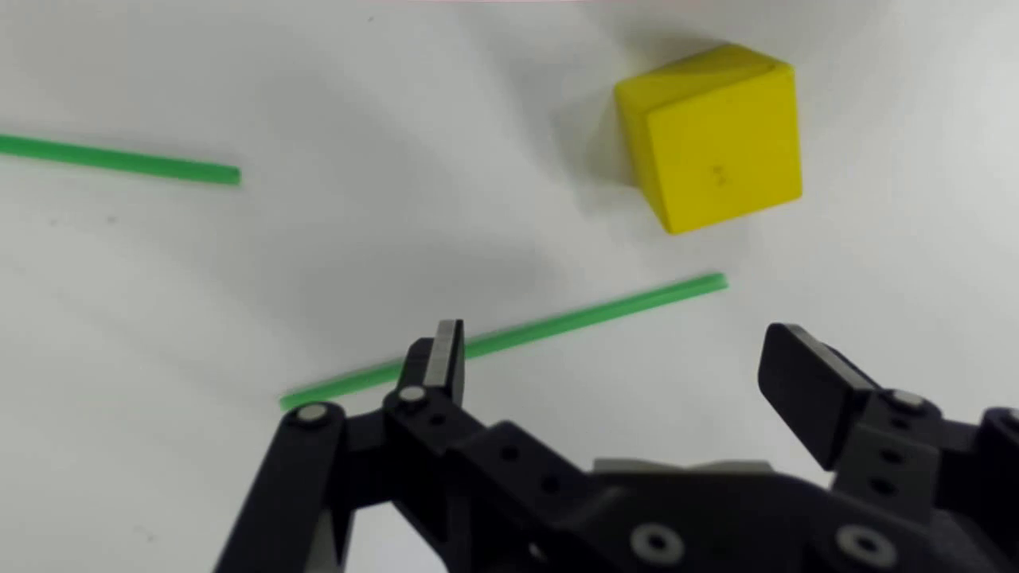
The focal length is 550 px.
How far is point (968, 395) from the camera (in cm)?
31.6
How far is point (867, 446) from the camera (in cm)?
9.4
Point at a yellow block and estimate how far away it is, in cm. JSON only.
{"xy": [709, 108], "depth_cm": 18.4}
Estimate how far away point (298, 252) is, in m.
0.264
